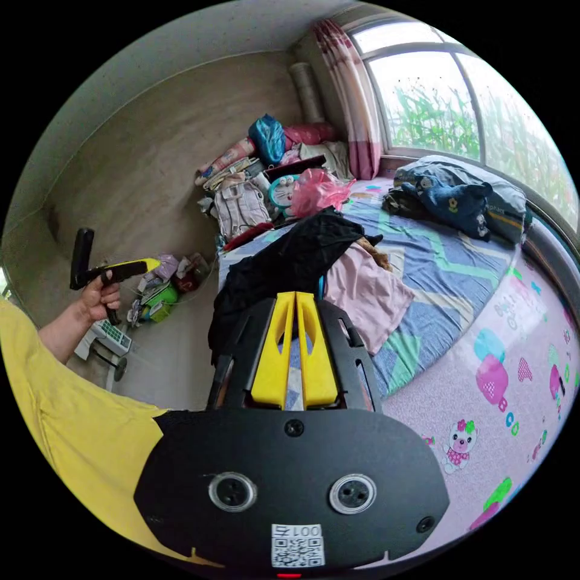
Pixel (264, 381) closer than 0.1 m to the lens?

yep

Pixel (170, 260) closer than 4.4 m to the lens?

yep

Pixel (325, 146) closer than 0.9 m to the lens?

nope

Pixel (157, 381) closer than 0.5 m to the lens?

nope

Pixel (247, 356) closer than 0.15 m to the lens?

yep

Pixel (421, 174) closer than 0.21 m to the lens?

nope

